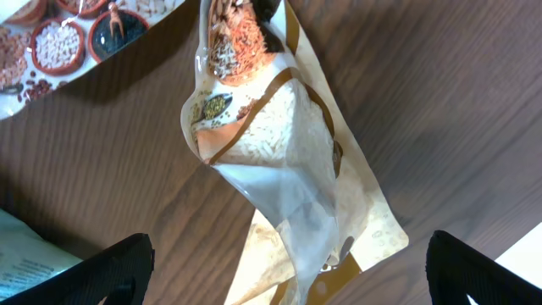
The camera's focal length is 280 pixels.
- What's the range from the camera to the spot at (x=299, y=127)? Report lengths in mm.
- Around 111 millimeters.
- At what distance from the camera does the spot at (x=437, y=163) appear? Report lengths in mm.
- Around 205 millimeters.
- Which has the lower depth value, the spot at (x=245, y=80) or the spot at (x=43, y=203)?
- The spot at (x=245, y=80).
